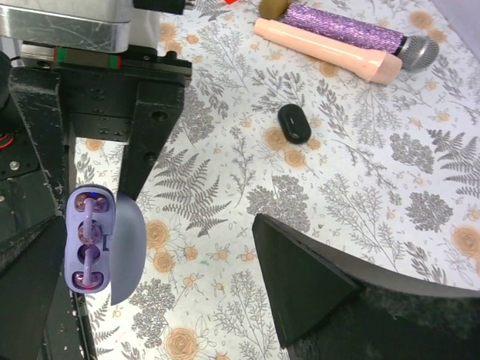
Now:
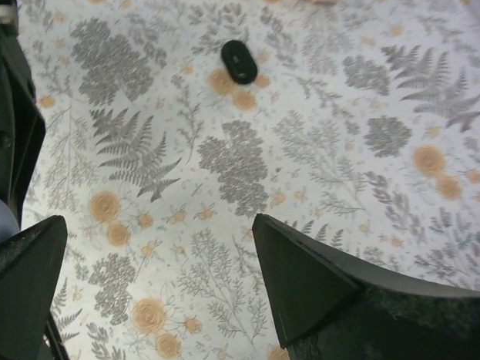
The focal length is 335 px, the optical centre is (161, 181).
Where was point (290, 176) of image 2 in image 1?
[331, 233]
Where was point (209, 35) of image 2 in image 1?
[269, 97]
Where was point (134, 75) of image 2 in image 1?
[197, 121]
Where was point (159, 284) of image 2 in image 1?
[195, 316]
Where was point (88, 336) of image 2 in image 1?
[121, 354]
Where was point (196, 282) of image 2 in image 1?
[230, 320]
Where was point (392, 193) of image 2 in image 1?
[430, 267]
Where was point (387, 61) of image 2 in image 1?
[433, 142]
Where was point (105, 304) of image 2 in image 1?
[142, 325]
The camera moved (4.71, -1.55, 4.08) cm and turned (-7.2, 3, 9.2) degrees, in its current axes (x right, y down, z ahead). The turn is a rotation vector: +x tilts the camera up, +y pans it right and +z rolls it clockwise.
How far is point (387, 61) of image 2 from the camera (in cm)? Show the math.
Same point in image 1: (433, 142)
Lens distortion: small
With the camera's turn undone = (433, 142) rotated by (7.2, -3, -9.2) degrees = (400, 59)
Disparity in x = 400 - 387 = 13 px
Pixels from centre = 400 - 161 = 239 px
Depth = (focal length × move right - pixels from centre × move ahead) / disparity = (335 × 4.71 - 239 × 4.08) / 13 = (1577.85 - 975.12) / 13 = 602.73 / 13 = 46.4 cm
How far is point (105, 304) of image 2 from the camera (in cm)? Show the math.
Same point in image 1: (142, 325)
Lens distortion: small
With the camera's turn undone = (142, 325) rotated by (7.2, -3, -9.2) degrees = (145, 280)
Disparity in x = 145 - 105 = 40 px
Pixels from centre = 145 - 161 = -16 px
Depth = (focal length × move right - pixels from centre × move ahead) / disparity = (335 × 4.71 - (-16) × 4.08) / 40 = (1577.85 - (-65.28)) / 40 = 1643.13 / 40 = 41.1 cm
